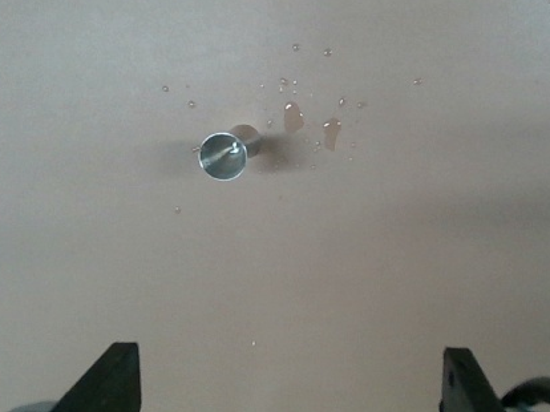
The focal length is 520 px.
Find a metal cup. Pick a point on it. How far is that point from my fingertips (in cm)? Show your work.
Where the fingertips would meet: pixel (291, 373), depth ≈ 16.4 cm
Metal cup: pixel (222, 156), depth ≈ 51.9 cm
Forward = object depth - fingertip depth = 51.9 - 16.4 = 35.5 cm
Right of the fingertips ≈ -9.2 cm
Down from the fingertips ≈ -8.5 cm
Total distance = √(forward² + right² + down²) = √(35.5² + (-9.2)² + (-8.5)²) = 37.6 cm
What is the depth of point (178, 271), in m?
0.656
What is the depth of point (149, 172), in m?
0.631
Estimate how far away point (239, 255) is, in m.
0.649
